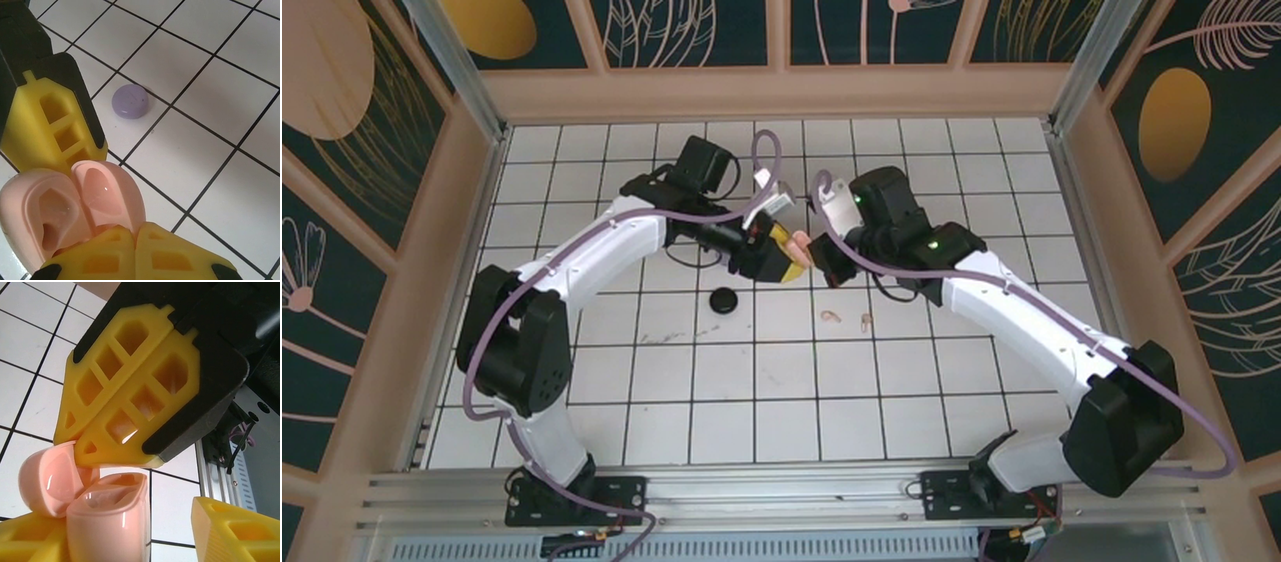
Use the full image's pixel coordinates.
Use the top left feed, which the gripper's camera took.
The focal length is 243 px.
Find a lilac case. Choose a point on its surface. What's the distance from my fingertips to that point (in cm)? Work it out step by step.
Where the fingertips would meet: pixel (134, 238), depth ≈ 9.3 cm
Lilac case: pixel (130, 101), depth ≈ 31.6 cm
Ahead = object depth − fingertip depth = 31.6 − 9.3 = 22.3 cm
Right of the fingertips ≈ -0.1 cm
Down from the fingertips ≈ -9.7 cm
Distance = √(ahead² + right² + down²) = √(22.3² + (-0.1)² + (-9.7)²) = 24.3 cm
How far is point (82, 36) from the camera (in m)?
0.397
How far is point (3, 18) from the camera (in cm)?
7.9
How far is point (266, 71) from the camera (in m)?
0.319
